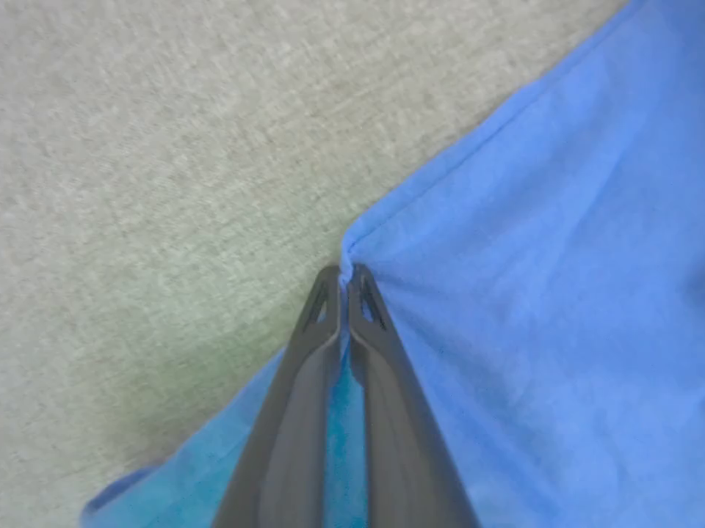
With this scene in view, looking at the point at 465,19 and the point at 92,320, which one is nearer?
the point at 465,19

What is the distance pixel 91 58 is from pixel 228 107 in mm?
48

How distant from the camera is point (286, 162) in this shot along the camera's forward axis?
9.9cm

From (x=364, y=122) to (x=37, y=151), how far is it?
106 millimetres

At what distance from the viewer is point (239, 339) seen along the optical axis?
11.0 centimetres

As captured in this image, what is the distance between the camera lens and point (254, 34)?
9.4 cm

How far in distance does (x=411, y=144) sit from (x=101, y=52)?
0.10 metres

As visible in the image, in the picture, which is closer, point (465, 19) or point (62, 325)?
point (465, 19)

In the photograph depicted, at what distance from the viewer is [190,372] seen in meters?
0.11

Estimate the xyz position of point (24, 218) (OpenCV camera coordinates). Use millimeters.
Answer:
(-108, -15, 111)

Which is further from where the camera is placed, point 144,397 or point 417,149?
point 144,397

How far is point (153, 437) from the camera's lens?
0.12 meters

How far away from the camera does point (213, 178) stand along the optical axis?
102mm

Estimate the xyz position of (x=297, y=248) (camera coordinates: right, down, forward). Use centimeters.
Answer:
(-1.6, -0.4, 10.3)

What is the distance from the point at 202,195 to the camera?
4.07 inches

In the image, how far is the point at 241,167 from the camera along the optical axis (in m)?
0.10

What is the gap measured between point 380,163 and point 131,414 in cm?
11.5

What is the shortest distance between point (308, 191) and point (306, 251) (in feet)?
0.06

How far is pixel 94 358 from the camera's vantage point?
11.7 cm

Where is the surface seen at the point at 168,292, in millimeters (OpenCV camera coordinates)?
(-58, 9, 111)

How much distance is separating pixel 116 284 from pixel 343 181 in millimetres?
81
